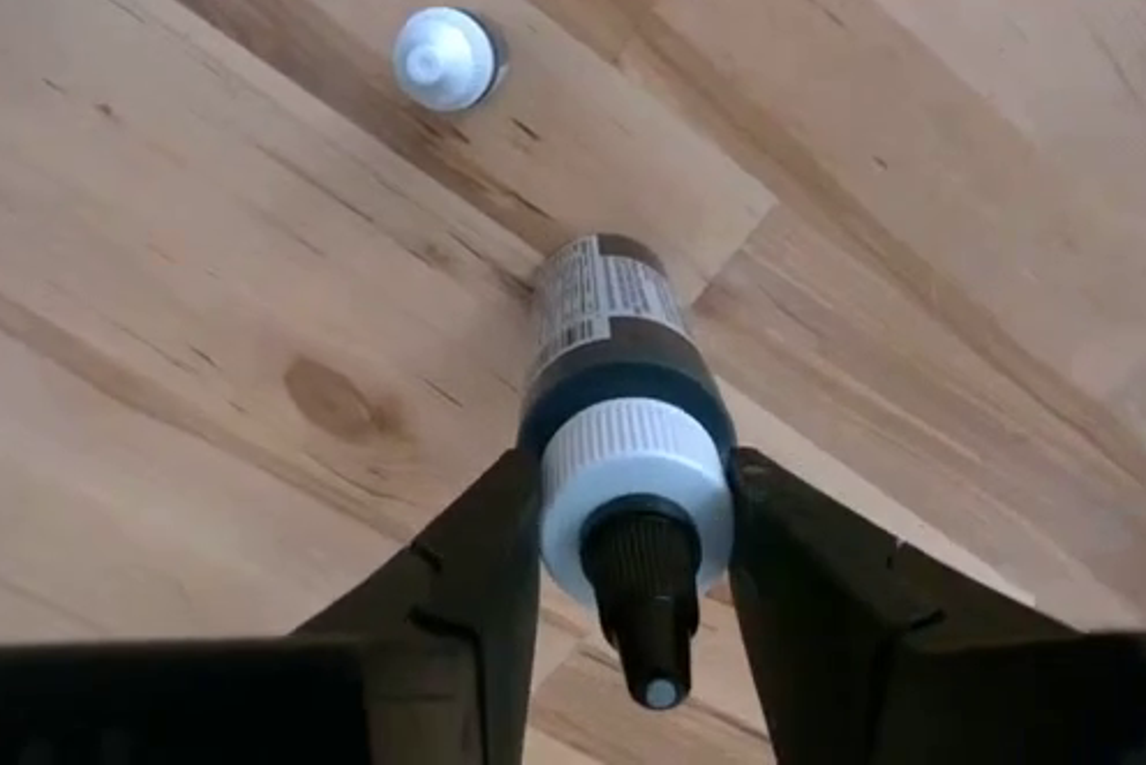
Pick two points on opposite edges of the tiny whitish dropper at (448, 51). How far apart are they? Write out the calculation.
Physical size: about 1.7 cm
Endpoints: (448, 8), (448, 112)
Size in the image = 112 - 8 = 104 px
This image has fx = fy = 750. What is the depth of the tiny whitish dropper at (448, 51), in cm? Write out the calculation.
Depth = focal length * physical size / size in the image = 750 * 1.7 / 104 = 12.3 cm
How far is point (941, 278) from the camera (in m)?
0.183
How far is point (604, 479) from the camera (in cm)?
9.8
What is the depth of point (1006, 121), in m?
0.169
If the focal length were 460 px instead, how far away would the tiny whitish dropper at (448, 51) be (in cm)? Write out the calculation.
Depth = focal length * physical size / size in the image = 460 * 1.7 / 104 = 7.5 cm
